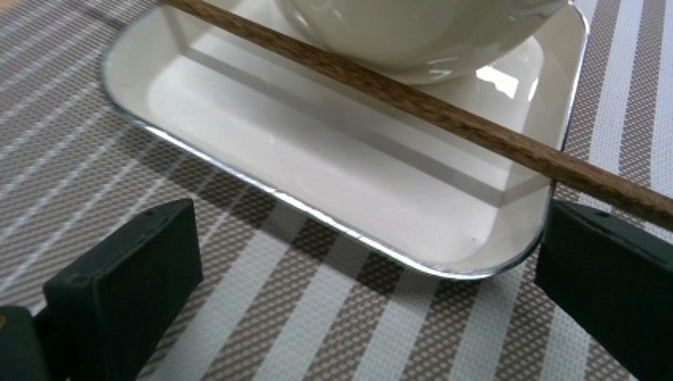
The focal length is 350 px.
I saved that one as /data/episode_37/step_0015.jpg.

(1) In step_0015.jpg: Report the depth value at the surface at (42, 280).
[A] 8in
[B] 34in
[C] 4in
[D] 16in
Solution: [C]
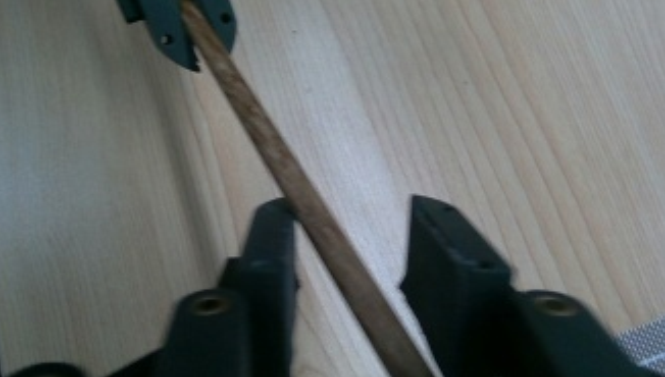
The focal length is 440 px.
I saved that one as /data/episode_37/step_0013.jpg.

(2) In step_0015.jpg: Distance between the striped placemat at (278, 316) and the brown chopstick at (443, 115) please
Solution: 3in.
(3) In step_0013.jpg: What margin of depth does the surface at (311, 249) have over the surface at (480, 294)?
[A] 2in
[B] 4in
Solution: [B]
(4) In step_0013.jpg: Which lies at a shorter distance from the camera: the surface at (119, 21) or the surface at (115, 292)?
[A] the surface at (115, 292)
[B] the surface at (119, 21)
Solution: [A]
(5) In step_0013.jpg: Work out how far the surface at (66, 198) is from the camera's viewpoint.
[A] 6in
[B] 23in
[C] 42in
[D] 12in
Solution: [A]
